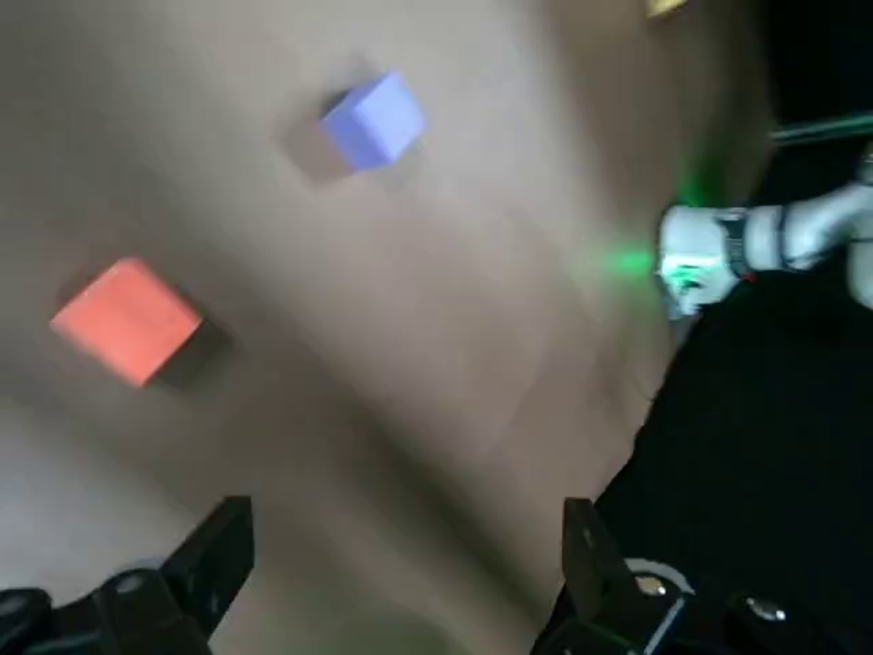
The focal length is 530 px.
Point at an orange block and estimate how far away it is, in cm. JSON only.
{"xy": [127, 318], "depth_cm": 35.5}
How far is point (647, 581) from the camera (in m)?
0.101
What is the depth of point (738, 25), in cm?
117.3
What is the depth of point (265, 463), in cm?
49.3
